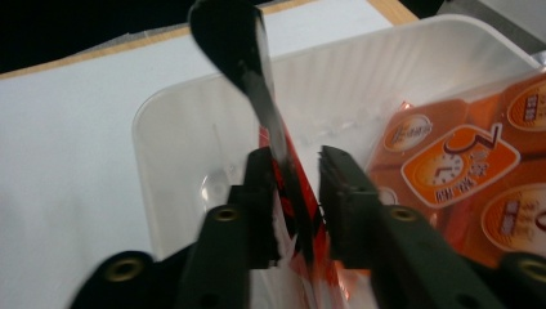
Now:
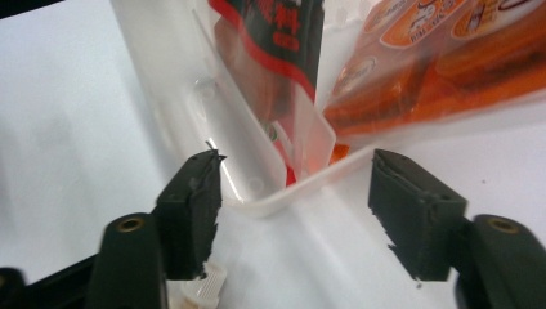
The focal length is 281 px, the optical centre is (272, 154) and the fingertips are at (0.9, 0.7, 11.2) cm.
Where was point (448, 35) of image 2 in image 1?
[478, 222]
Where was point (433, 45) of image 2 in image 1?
[461, 225]
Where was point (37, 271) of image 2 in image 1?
out of view
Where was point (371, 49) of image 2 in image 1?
[392, 177]
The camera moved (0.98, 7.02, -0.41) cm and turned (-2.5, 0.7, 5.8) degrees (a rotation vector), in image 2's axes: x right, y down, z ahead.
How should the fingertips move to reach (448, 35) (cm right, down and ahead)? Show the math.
In image 1: (478, 222)
Lens distortion: small
With the camera's turn undone = (478, 222) rotated by (2.5, -0.7, -5.8) degrees = (476, 188)
Disparity in y = 188 − 35 = 153 px
Pixels from centre = 188 − 154 = 34 px
Depth = (focal length × move down − pixels from centre × move ahead) ÷ disparity = (281 × 7.02 − 34 × (-0.41)) ÷ 153 = (1972.62 − (-13.94)) ÷ 153 = 1986.56 ÷ 153 = 13.0 cm
Right of the camera = (x − centre x) × depth ÷ focal length = (448 − 272) × 13.0 ÷ 281 = 8.1 cm
Down from the camera = (y − centre y) × depth ÷ focal length = (35 − 154) × 13.0 ÷ 281 = -5.5 cm
Offset = (right, down, depth) − fingertips = (8.1, -5.5, 13.0) − (0.9, 0.7, 11.2) = (7.2, -6.2, 1.8) cm
Between the fingers? no
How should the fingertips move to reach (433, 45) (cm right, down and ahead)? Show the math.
In image 1: (461, 225)
Lens distortion: small
With the camera's turn undone = (461, 225) rotated by (2.5, -0.7, -5.8) degrees = (460, 193)
Disparity in y = 193 − 45 = 148 px
Pixels from centre = 193 − 154 = 39 px
Depth = (focal length × move down − pixels from centre × move ahead) ÷ disparity = (281 × 7.02 − 39 × (-0.41)) ÷ 148 = (1972.62 − (-15.99)) ÷ 148 = 1988.61 ÷ 148 = 13.4 cm
Right of the camera = (x − centre x) × depth ÷ focal length = (433 − 272) × 13.4 ÷ 281 = 7.7 cm
Down from the camera = (y − centre y) × depth ÷ focal length = (45 − 154) × 13.4 ÷ 281 = -5.2 cm
Offset = (right, down, depth) − fingertips = (7.7, -5.2, 13.4) − (0.9, 0.7, 11.2) = (6.8, -5.9, 2.2) cm
Between the fingers? no
